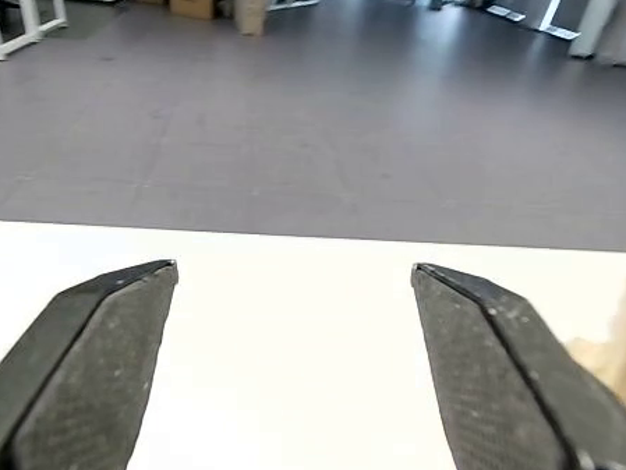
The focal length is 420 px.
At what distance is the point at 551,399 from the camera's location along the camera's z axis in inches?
2.15

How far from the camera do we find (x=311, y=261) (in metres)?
0.449

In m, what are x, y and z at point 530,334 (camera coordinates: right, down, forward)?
(0.033, 0.015, 0.063)

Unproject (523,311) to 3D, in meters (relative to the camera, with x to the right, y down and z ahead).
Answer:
(0.034, 0.012, 0.068)

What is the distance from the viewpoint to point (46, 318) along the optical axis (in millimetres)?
64

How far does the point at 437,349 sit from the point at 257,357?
275 millimetres

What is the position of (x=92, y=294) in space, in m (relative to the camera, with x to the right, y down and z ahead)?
(-0.037, 0.010, 0.070)

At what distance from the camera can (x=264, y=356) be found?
34.0cm

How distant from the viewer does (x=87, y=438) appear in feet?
0.200

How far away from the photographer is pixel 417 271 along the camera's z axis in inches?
3.86

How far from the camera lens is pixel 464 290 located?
0.247 feet

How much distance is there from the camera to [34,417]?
5.1cm

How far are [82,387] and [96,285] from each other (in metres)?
0.019

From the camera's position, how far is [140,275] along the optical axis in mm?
83
